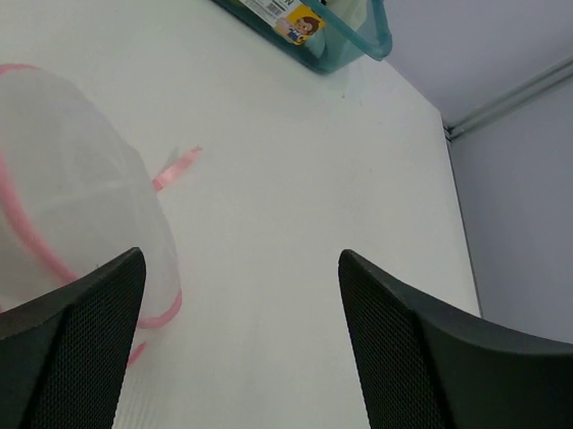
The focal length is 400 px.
How far would my fingertips travel in a straight line to get to the printed sticker located at x=272, y=1? Roughly is fine. Say it as you would aloud.
thirty-nine centimetres
I need the approach-axis distance from the fingertips to the short pink ribbon located at x=176, y=167. Roughly is fine. Say it as you would aloud.
sixteen centimetres
Need the left-right offset of the short pink ribbon located at x=176, y=167 wrt the fingertips. Roughly is fine. Say it as you would aloud.
left six centimetres
